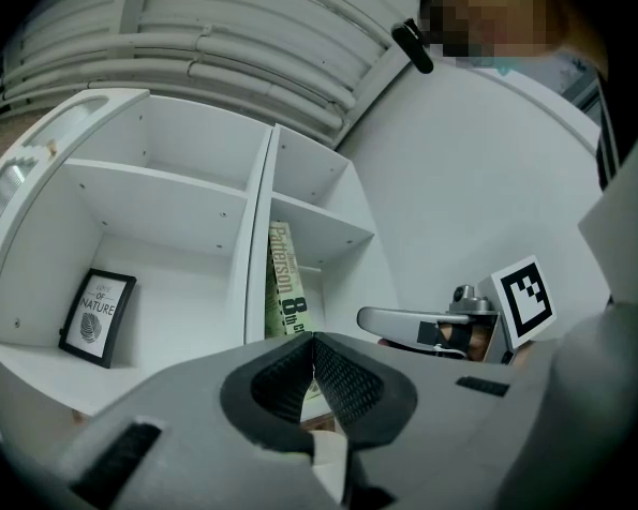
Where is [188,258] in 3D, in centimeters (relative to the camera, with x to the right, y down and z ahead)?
(-33.4, 1.0, 34.4)

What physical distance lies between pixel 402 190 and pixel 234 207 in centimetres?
76.3

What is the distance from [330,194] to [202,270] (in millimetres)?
486

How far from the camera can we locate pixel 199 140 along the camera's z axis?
36.2 centimetres

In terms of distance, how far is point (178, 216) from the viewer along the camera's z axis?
0.810ft

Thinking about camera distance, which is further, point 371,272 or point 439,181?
point 439,181

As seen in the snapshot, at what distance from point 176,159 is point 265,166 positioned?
415 millimetres

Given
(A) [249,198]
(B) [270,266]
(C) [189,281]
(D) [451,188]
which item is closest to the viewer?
(B) [270,266]

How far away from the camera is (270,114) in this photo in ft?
2.55

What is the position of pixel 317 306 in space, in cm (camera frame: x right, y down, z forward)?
(-0.3, 16.2, 49.0)

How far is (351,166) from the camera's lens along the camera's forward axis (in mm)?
507

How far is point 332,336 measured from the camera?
0.10 metres

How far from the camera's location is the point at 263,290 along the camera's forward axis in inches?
7.01

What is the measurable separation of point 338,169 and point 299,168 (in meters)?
0.14

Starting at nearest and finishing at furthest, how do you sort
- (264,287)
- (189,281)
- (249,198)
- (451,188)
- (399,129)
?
(264,287) → (249,198) → (189,281) → (451,188) → (399,129)

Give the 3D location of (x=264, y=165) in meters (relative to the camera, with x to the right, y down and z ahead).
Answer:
(-0.108, -0.180, 0.289)

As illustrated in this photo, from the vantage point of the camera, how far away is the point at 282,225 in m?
0.25

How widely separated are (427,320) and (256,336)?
0.17m

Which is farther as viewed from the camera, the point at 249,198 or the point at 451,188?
the point at 451,188

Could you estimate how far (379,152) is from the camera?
87.0 centimetres

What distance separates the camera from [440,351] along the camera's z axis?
0.375 feet

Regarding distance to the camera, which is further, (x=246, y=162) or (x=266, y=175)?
(x=246, y=162)

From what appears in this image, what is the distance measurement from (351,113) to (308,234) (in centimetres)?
121.1
